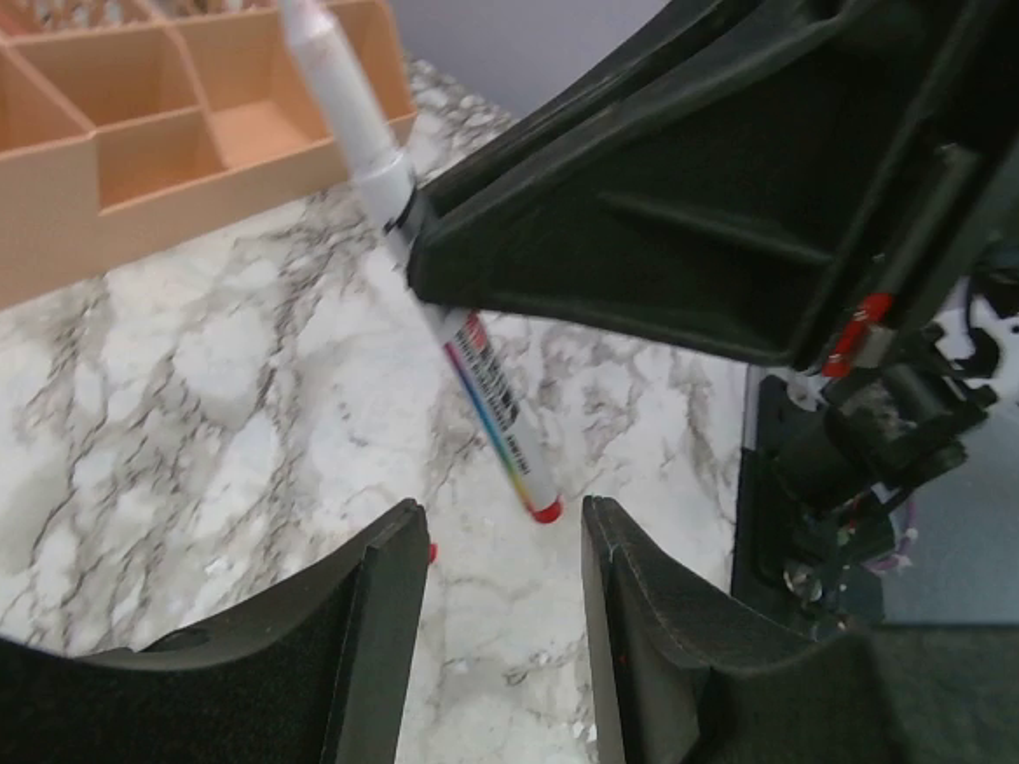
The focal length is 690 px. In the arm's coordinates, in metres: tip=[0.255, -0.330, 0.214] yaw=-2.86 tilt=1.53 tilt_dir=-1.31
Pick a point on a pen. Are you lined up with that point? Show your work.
Pen: at (382, 175)
Where the gripper would land if it went straight down: (327, 727)
Error right in the picture ~ -0.043 m (measured parallel to the ground, though from here the point appears right of the landing spot)
Error up in the picture ~ 0.024 m
Picture right, in the arm's axes = (cos(yaw), sin(yaw)) = (cos(-2.86), sin(-2.86)) = (-0.961, -0.278)
Picture up, in the arm's axes = (-sin(yaw), cos(yaw)) = (0.278, -0.961)
Move = error right * picture right + error up * picture up = -0.043 * (-0.961, -0.278) + 0.024 * (0.278, -0.961) = (0.048, -0.011) m
New position = tip + move = (0.255, -0.330) + (0.048, -0.011) = (0.303, -0.341) m
Distance to move = sqrt(0.048**2 + (-0.011)**2) = 0.049 m
Lined up (within 0.02 m)? 0.049 >= 0.02, so no
